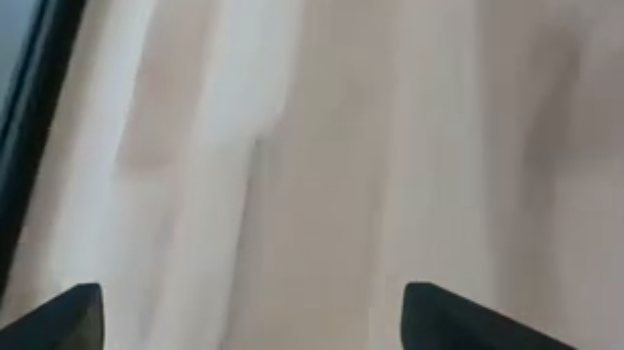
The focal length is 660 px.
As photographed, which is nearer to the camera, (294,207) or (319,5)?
(294,207)

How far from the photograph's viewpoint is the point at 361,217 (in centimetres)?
24.0

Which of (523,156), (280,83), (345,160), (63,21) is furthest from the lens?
(63,21)

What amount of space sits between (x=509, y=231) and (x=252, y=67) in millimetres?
130

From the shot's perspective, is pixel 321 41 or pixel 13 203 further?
pixel 13 203

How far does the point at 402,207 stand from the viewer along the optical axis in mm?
236

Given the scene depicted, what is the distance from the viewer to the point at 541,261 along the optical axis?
21.1cm

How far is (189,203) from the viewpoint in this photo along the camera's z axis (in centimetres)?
27.4

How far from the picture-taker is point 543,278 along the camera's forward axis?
0.21m

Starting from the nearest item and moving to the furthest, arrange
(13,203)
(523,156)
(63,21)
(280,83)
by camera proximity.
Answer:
(523,156) < (280,83) < (13,203) < (63,21)

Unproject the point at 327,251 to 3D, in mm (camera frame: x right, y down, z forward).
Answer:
(4, 28, 240)

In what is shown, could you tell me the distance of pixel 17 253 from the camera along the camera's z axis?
30.6 centimetres

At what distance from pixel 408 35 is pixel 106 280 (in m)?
0.16

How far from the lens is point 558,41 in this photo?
0.777 feet

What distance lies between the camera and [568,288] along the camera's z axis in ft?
0.67

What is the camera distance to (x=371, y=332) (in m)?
0.22

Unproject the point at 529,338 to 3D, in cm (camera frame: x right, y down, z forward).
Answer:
(2.7, 2.1, 8.8)

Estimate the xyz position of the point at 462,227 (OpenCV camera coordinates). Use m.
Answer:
(0.047, 0.017, 0.224)

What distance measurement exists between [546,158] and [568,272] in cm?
3.7

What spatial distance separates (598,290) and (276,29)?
16.4cm

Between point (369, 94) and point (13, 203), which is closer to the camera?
point (369, 94)

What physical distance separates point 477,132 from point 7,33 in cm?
203.9

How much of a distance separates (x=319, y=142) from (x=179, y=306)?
0.279ft
